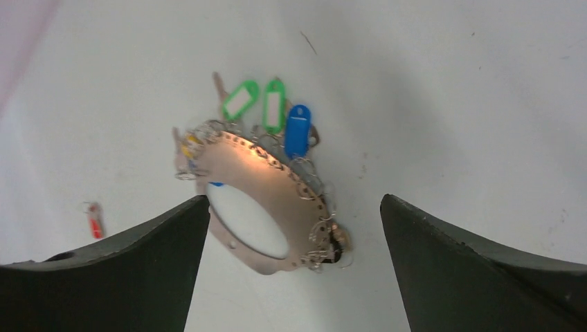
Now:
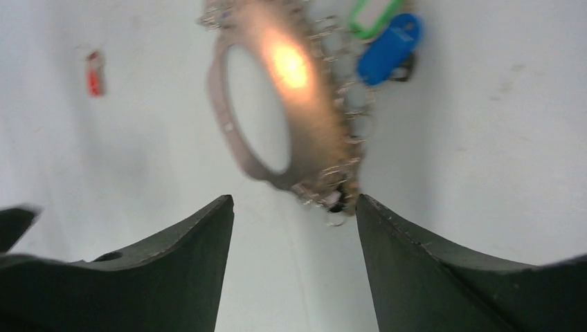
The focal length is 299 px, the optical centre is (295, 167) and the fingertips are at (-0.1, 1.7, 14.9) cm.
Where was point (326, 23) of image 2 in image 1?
[258, 136]
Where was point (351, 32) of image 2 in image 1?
[268, 131]
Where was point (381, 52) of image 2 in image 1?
[293, 134]
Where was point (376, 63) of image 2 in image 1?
[295, 142]
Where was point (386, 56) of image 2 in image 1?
[298, 135]
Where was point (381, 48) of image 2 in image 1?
[292, 132]
